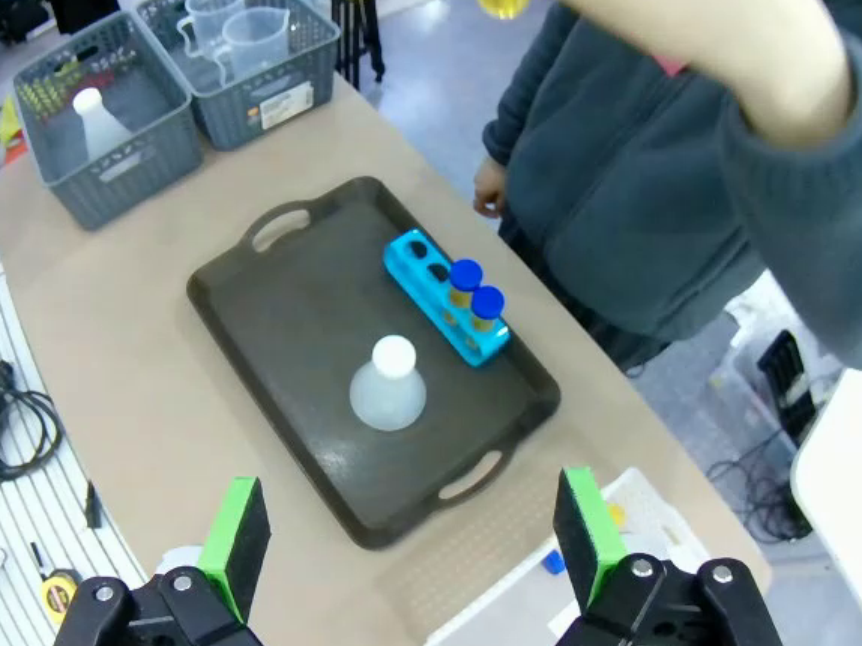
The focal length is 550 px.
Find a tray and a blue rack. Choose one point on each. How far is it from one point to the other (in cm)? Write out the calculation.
Tray: at (298, 311), depth ≈ 64.4 cm
Blue rack: at (413, 260), depth ≈ 61.8 cm
Gap in the image plane ≈ 14.9 cm
Depth gap = 64.4 - 61.8 = 2.6 cm
Total distance = √(gap in the image plane² + depth gap²) = √(14.9² + 2.6²) = 15.1 cm
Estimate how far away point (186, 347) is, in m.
0.621
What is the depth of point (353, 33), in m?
1.554
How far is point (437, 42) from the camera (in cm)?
214.8
